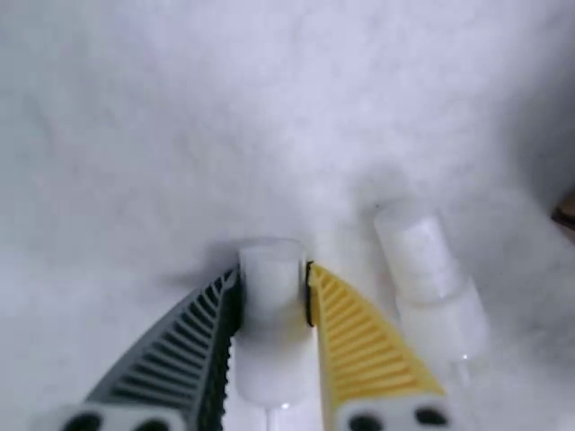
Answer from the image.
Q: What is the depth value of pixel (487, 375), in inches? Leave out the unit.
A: 5.5
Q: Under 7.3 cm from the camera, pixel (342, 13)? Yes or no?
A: no
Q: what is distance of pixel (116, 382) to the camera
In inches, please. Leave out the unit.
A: 3.2
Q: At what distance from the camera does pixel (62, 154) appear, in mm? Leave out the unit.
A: 112
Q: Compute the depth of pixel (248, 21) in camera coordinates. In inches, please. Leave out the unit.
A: 4.3
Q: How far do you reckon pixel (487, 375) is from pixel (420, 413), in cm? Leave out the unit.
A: 8.0
